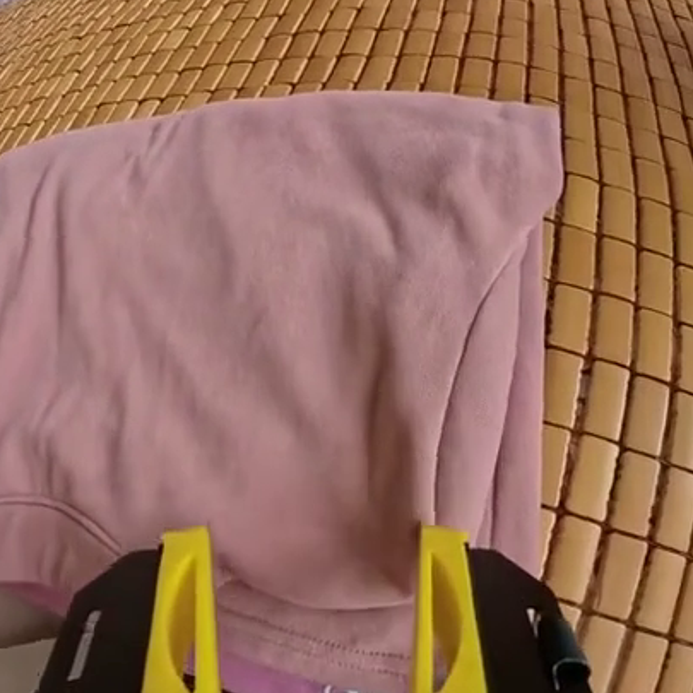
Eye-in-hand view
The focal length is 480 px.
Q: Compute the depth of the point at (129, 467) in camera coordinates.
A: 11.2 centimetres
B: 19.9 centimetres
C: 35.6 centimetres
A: B
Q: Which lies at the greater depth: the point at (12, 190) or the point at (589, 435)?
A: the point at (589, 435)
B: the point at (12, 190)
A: B
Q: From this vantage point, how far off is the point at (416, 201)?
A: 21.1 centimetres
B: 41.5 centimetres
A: A
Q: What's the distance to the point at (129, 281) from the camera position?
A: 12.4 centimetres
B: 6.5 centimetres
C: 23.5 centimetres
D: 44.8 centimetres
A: C
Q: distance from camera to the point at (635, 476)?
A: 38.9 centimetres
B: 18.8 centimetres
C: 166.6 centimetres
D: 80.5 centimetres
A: B
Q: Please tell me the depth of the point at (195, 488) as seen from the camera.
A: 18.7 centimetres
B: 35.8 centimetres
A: A
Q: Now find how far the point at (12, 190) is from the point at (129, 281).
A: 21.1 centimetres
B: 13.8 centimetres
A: B
